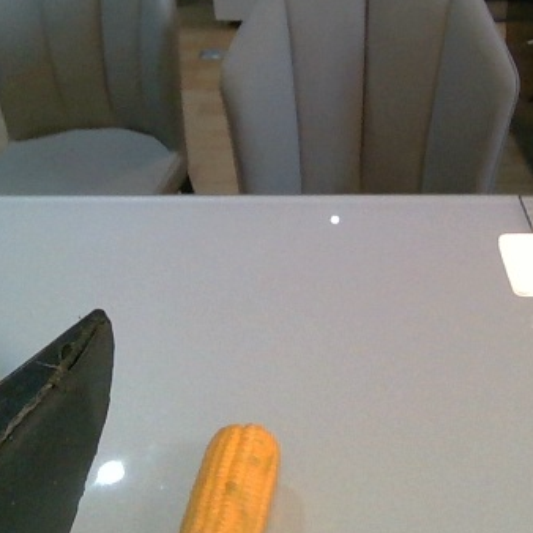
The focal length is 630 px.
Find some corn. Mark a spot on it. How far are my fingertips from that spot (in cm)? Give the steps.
Where the fingertips would meet: at (368, 337), depth ≈ 10.0 cm
Corn: at (227, 494), depth ≈ 38.0 cm
Forward = object depth - fingertip depth = 38.0 - 10.0 = 28.0 cm
Right of the fingertips ≈ -6.3 cm
Down from the fingertips ≈ 15.8 cm
Distance = sqrt(forward^2 + right^2 + down^2) = sqrt(28.0^2 + (-6.3)^2 + 15.8^2) = 32.8 cm
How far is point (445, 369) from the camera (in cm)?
55.5
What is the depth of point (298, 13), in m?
0.996
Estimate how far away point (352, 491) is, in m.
0.447
